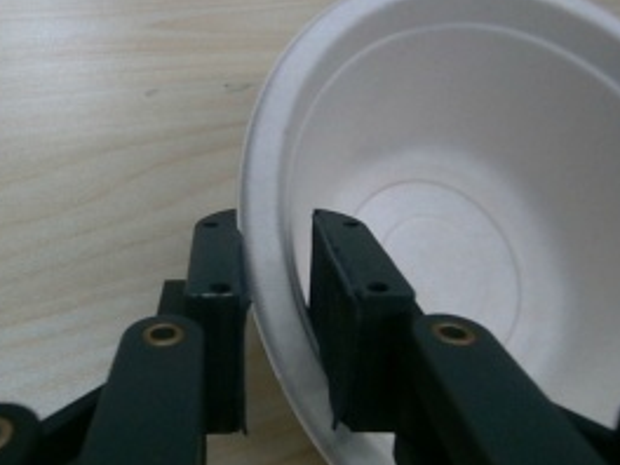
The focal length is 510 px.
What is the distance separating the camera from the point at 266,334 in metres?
0.093

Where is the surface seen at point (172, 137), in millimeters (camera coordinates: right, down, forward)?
(-45, -31, 161)

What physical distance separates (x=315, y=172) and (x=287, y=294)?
0.214 feet

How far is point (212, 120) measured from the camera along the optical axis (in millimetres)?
172

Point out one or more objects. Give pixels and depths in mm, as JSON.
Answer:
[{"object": "bowl", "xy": [503, 174], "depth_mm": 183}]

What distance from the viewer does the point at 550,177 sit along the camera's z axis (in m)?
0.181

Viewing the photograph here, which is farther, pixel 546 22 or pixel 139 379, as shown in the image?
pixel 546 22

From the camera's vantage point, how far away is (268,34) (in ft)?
0.686

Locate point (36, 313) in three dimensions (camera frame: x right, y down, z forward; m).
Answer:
(-0.067, 0.020, 0.117)

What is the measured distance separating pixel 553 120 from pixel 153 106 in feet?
0.433

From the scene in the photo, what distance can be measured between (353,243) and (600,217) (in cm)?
12.0

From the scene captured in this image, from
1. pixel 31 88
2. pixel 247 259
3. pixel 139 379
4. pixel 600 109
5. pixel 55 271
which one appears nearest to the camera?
pixel 139 379

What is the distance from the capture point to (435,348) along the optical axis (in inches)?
2.67

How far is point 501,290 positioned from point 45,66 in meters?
0.166

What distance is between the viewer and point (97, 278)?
127mm

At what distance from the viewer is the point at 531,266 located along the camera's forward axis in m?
0.177

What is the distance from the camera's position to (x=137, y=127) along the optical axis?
0.522 feet

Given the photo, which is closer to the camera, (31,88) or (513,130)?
(31,88)
